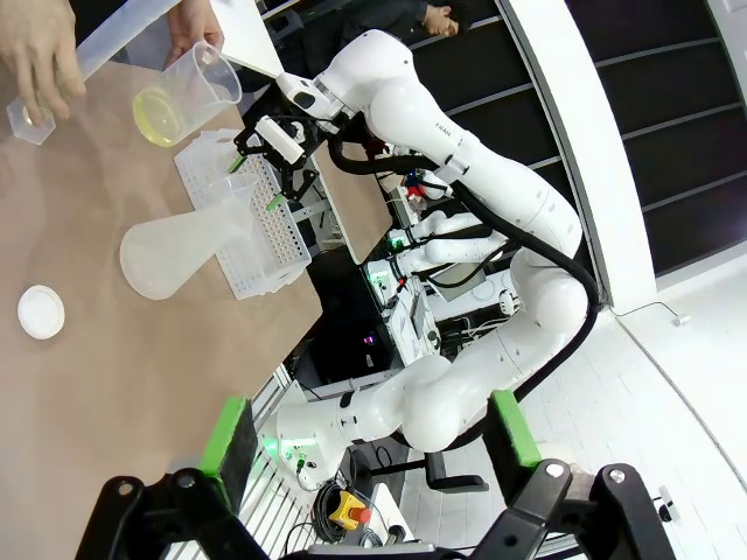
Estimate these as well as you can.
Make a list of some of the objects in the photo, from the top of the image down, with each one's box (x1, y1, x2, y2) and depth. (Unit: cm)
1. white round lid: [472, 279, 496, 301], 311.3 cm
2. white round lid: [18, 285, 64, 340], 32.7 cm

